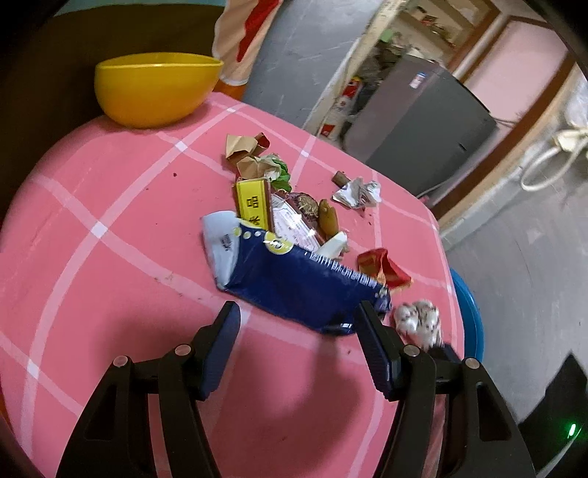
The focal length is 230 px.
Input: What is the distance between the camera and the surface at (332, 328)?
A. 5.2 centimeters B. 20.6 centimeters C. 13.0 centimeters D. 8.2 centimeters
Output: C.
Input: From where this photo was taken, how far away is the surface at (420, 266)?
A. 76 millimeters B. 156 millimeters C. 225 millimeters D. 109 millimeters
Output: C.
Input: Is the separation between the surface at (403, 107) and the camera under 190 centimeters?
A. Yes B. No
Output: A.
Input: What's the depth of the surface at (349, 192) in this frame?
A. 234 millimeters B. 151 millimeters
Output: A.
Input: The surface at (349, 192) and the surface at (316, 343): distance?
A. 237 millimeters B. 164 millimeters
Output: B.
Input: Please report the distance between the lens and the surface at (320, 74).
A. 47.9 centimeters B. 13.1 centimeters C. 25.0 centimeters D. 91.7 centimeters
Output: A.
